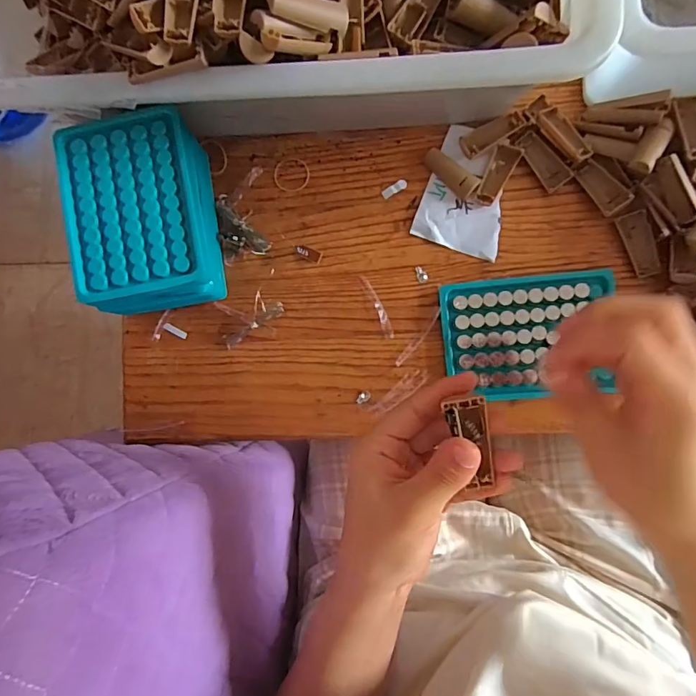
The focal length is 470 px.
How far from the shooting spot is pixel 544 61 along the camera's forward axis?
273 millimetres

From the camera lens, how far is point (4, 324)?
0.910 m

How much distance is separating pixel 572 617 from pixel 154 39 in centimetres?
45.5

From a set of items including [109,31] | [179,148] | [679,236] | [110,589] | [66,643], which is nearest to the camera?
[66,643]

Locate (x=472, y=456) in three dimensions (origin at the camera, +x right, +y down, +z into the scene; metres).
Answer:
(0.059, 0.052, 0.229)

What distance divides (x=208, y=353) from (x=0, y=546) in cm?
23.0

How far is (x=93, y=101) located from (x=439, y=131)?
261 mm

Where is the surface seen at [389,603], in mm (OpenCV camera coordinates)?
(22, 138, 258)

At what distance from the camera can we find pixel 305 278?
0.396 metres

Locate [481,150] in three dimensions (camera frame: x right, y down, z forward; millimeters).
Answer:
(107, -160, 379)

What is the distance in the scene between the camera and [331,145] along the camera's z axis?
39.6 centimetres

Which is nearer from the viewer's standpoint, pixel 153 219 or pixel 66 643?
pixel 66 643

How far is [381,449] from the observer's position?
0.828 ft

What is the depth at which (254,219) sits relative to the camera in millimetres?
395

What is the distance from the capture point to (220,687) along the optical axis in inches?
11.64

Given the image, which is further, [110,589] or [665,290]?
[665,290]

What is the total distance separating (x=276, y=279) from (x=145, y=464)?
178 millimetres

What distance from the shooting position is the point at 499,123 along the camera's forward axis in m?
0.378

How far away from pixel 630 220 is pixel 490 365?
6.14 inches

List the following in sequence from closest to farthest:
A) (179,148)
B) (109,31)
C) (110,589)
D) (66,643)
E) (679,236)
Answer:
(66,643) < (110,589) < (109,31) < (179,148) < (679,236)

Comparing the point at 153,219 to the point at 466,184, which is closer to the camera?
the point at 153,219

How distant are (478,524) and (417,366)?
0.141 meters

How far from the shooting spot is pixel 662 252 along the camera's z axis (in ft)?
1.196
